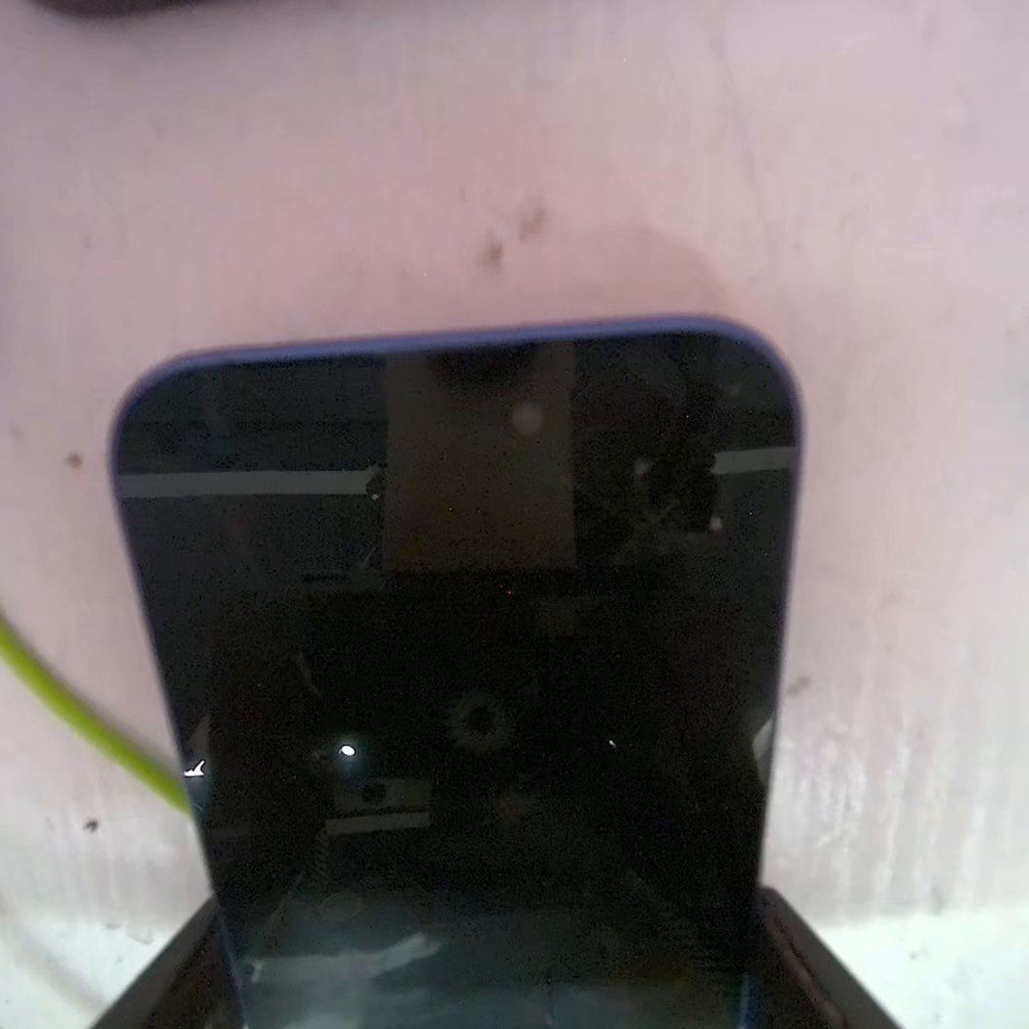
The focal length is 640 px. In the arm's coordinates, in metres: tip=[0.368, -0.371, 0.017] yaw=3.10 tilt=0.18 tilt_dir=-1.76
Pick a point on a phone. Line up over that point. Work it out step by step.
Phone: at (457, 542)
Going straight down, the gripper lands at: (484, 931)
Offset right in the image ≈ -0.003 m
Offset up in the image ≈ 0.058 m
Image right, in the arm's axes = (cos(yaw), sin(yaw)) = (cos(3.10), sin(3.10)) = (-0.999, 0.042)
Image up, in the arm's axes = (-sin(yaw), cos(yaw)) = (-0.042, -0.999)
Move = offset right × image right + offset up × image up = -0.003 × (-0.999, 0.042) + 0.058 × (-0.042, -0.999) = (0.001, -0.058) m
Goal = tip + move = (0.368, -0.371) + (0.001, -0.058) = (0.369, -0.429) m
Length of the move = √(0.001² + (-0.058)²) = 0.058 m
Lined up before moving (within 0.02 m)? 0.058 ≥ 0.02, so no
